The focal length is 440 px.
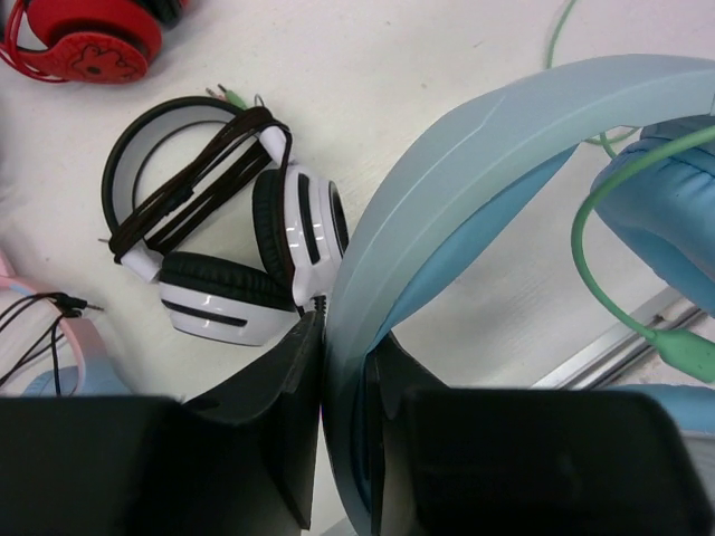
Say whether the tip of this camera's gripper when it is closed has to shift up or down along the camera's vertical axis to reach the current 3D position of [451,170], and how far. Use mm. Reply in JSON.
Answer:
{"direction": "up", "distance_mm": 37}

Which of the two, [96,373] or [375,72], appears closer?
[96,373]

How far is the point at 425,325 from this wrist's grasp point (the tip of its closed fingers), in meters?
0.234

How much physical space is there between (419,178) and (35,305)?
15.38 inches

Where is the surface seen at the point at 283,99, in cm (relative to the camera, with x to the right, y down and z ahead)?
(-6.7, -14.9, 37.4)

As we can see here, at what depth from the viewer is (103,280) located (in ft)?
1.196

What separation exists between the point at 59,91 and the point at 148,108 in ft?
0.249

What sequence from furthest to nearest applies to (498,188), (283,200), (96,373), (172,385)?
1. (172,385)
2. (96,373)
3. (283,200)
4. (498,188)

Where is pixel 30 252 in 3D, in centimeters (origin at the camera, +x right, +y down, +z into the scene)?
(-27.7, -1.7, 36.3)

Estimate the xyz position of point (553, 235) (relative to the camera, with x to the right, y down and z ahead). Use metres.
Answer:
(0.169, -0.034, 0.380)

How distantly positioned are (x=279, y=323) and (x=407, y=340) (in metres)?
0.122

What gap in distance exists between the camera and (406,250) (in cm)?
8.8

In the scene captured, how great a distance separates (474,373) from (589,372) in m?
0.101

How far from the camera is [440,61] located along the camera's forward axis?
0.380 m

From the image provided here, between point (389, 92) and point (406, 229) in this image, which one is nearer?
point (406, 229)

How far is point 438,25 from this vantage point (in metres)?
0.381

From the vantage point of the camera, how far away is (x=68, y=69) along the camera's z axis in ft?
1.063

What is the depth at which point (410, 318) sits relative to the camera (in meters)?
0.374

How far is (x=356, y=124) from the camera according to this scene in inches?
14.80

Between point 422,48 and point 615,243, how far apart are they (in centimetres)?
24.1

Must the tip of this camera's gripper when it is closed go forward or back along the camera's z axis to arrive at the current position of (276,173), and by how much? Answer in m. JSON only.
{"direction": "forward", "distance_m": 0.149}

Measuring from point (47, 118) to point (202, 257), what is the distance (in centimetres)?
22.2

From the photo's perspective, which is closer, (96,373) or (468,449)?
(468,449)

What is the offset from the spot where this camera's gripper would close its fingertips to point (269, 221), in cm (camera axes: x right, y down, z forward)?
(-5.2, -4.9, 12.8)

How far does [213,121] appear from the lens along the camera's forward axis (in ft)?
1.187

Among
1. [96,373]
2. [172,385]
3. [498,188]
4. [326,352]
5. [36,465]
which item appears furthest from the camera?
[172,385]

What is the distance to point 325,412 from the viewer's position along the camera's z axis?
115 mm
